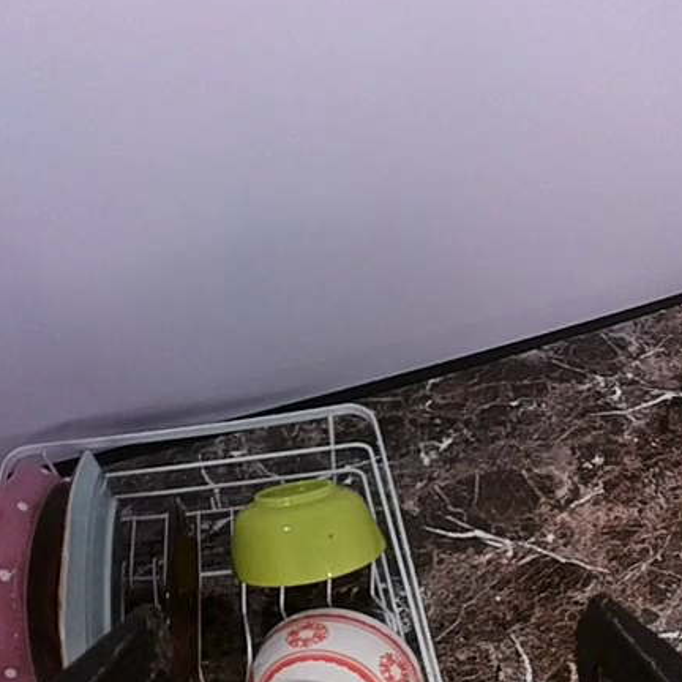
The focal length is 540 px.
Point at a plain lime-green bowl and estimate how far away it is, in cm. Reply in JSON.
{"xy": [310, 531], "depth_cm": 33.2}
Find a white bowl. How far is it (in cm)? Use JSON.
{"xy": [332, 665], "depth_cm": 27.0}
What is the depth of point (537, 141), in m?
0.487
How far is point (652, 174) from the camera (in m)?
0.570
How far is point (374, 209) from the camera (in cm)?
47.7
